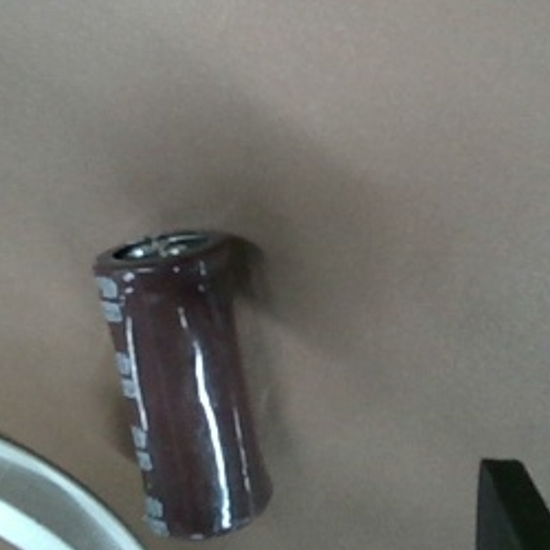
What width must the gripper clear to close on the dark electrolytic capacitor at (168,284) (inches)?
I'd say 1.0 in.
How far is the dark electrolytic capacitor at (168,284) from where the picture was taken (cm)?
About 17.4 cm.
